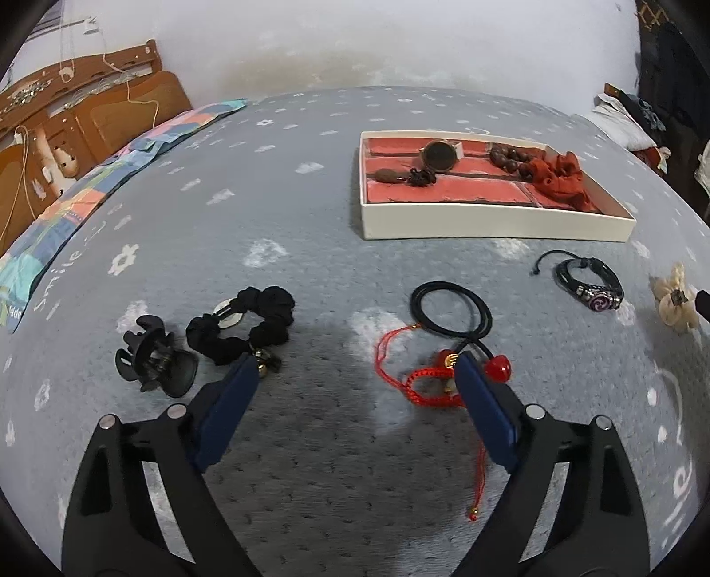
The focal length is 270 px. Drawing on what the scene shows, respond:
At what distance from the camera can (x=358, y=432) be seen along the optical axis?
0.120 metres

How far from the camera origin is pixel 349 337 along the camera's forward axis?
0.528 feet

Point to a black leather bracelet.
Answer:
[590, 282]

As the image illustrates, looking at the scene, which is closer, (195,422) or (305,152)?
(195,422)

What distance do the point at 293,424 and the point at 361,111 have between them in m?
0.758

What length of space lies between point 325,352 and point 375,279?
0.067 m

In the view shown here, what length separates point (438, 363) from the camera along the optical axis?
0.449 ft

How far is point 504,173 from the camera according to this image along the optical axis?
1.052ft

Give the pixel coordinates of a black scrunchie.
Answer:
(249, 324)

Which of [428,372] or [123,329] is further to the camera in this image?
[123,329]

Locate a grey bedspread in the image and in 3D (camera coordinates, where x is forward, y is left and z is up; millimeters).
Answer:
[311,444], at (116, 21, -78)

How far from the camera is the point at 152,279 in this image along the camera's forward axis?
8.48 inches

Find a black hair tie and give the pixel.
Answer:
(448, 311)

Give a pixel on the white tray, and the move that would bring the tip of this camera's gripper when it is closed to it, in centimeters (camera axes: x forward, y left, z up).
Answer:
(488, 222), offset (8.0, -11.4, 8.6)

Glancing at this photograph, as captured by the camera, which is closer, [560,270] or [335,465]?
[335,465]

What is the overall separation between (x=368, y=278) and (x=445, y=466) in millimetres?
133

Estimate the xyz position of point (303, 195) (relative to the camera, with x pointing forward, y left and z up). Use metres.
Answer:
(0.300, 0.058, 0.100)

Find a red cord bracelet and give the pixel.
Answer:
(426, 382)

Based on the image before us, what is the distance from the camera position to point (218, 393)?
7.6cm

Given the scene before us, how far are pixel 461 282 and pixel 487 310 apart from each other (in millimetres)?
34

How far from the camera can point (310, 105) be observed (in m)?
0.788

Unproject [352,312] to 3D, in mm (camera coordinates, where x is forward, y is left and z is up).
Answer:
(176, 1, -18)

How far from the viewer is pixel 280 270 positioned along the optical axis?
0.211 m
